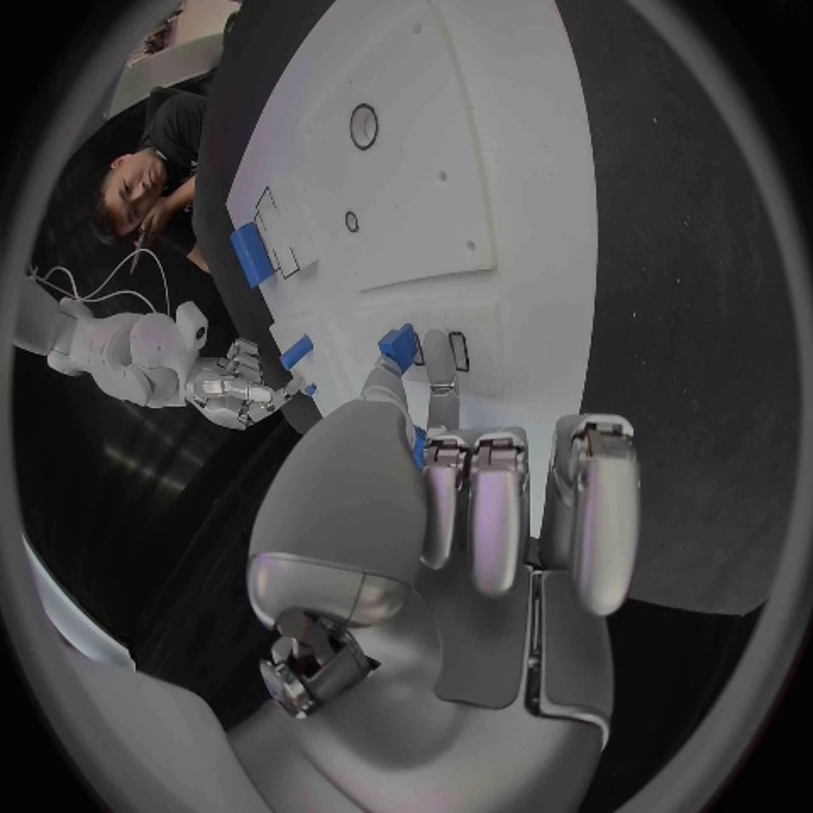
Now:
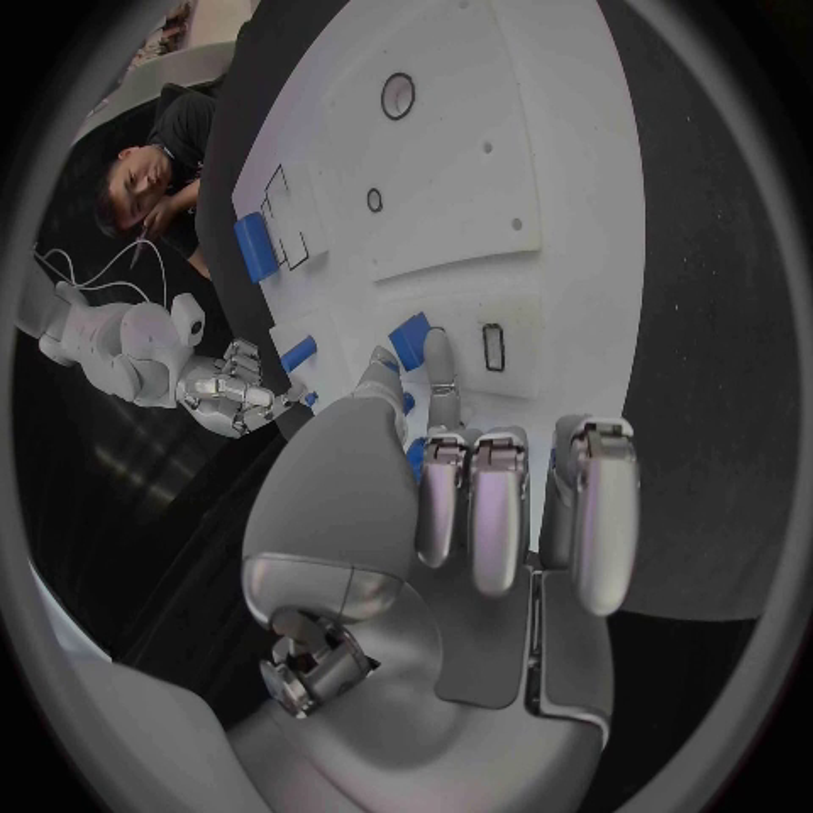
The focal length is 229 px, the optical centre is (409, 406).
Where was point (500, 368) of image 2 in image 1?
[466, 369]
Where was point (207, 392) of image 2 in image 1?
[214, 392]
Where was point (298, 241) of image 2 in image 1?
[289, 256]
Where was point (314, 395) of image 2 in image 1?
[313, 386]
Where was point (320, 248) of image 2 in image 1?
[310, 259]
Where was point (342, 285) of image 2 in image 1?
[331, 291]
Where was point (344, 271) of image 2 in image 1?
[332, 280]
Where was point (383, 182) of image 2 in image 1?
[358, 205]
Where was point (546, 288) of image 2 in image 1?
[503, 300]
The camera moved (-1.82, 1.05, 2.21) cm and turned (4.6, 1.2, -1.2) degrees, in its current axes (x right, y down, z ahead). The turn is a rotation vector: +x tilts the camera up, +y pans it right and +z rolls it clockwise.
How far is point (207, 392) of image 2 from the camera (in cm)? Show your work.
Match in image 1: (214, 392)
Lens distortion: too large to triangulate
Depth: about 20.2 cm
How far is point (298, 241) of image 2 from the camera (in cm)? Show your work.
Match in image 1: (289, 256)
Lens distortion: too large to triangulate
Depth: about 15.0 cm
